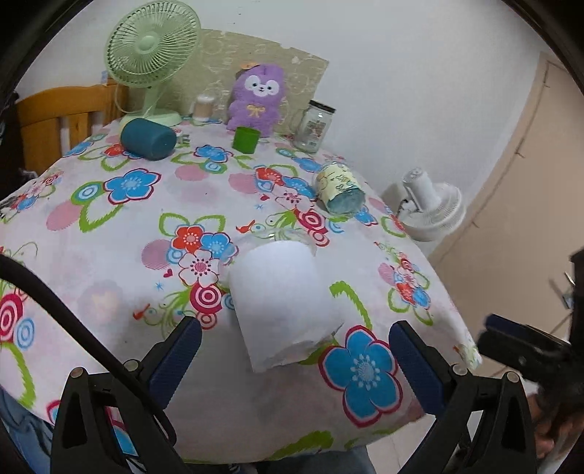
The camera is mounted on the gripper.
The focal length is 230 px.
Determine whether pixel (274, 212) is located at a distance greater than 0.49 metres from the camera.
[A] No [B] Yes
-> [A]
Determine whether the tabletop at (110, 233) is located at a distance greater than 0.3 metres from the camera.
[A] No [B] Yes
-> [A]
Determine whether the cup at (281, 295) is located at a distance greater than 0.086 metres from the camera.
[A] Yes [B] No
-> [A]
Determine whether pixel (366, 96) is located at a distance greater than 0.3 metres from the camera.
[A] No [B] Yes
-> [B]
